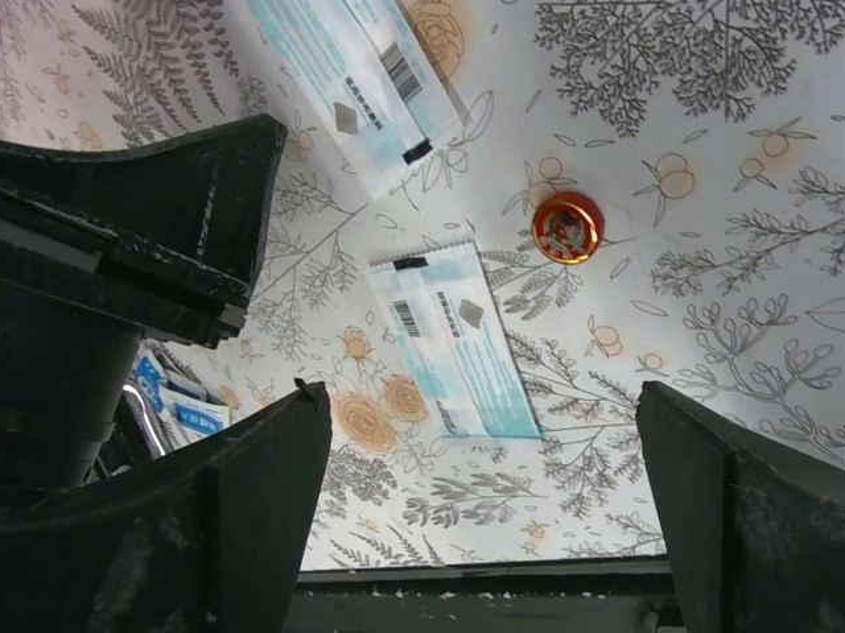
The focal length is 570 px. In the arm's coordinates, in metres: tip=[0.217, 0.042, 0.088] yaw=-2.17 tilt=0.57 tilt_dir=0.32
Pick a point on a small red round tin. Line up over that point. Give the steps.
Small red round tin: pixel (568, 227)
Going straight down, the gripper lands at: (590, 267)
Offset right in the picture: about -0.007 m
Offset up in the picture: about 0.018 m
Picture right, in the arm's axes = (cos(yaw), sin(yaw)) = (cos(-2.17), sin(-2.17)) = (-0.564, -0.826)
Picture up, in the arm's axes = (-sin(yaw), cos(yaw)) = (0.826, -0.564)
Move = offset right * picture right + offset up * picture up = -0.007 * (-0.564, -0.826) + 0.018 * (0.826, -0.564) = (0.019, -0.004) m
Target = tip + move = (0.217, 0.042) + (0.019, -0.004) = (0.236, 0.038) m
Distance to move = sqrt(0.019^2 + (-0.004)^2) = 0.019 m
Lined up before moving (within 0.02 m)? 0.019 < 0.02, so yes
